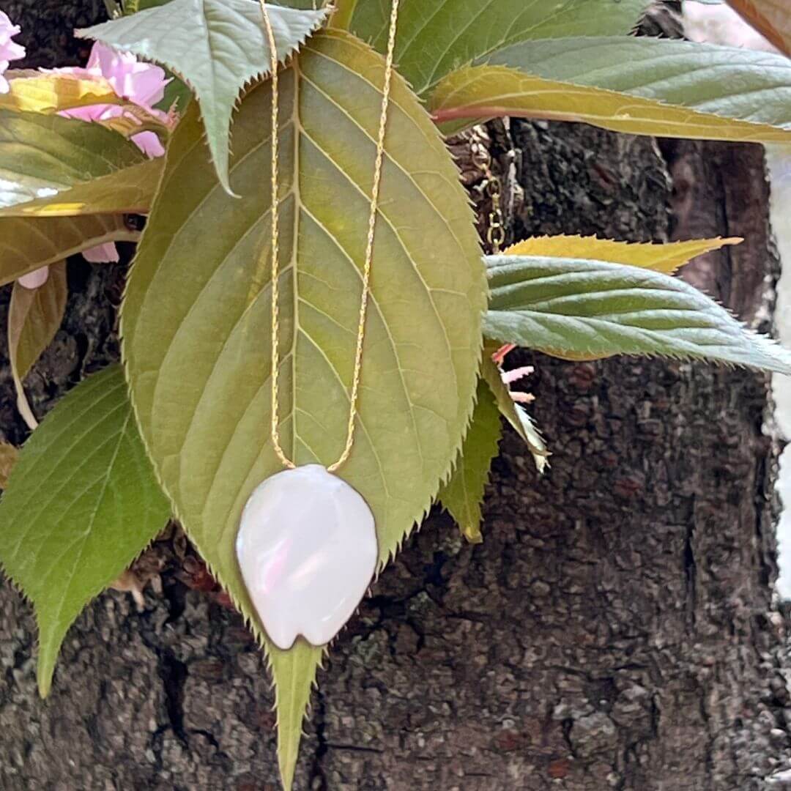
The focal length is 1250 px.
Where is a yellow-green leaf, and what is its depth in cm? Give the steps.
Position in the image: (619, 250)
Opposite edges: (505, 250), (743, 240)
Size in the image = sqrt((743 - 505)^2 + (250 - 240)^2) = 238 px
True size ≈ 4.0 cm
Depth = focal length * true size / size in the image = 1250 * 4.0 / 238 = 21.0 cm
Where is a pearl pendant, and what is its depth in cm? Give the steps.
Position in the image: (306, 553)
Opposite edges: (305, 636), (309, 464)
Size in the image = sqrt((309 - 305)^2 + (636 - 464)^2) = 172 px
True size ≈ 2.4 cm
Depth = focal length * true size / size in the image = 1250 * 2.4 / 172 = 17.4 cm
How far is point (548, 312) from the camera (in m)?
0.196
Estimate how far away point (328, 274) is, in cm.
17.6
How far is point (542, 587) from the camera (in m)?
0.245
